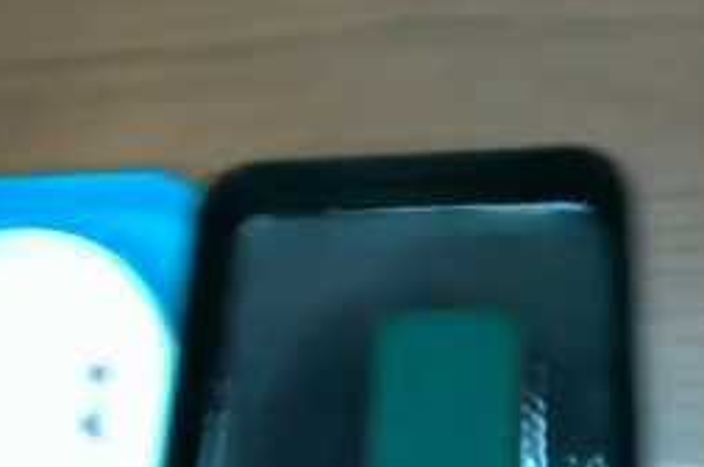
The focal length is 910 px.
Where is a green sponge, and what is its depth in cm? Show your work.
Pixel: (443, 407)
Edge pixels: (369, 433), (519, 435)
Size in the image = √((519 − 369)² + (435 − 433)²) = 150 px
Real size ≈ 5.8 cm
Depth = focal length × real size ÷ size in the image = 910 × 5.8 ÷ 150 = 35.2 cm
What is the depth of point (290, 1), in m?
0.48
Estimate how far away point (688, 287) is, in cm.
37.8
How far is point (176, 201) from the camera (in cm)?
44.2
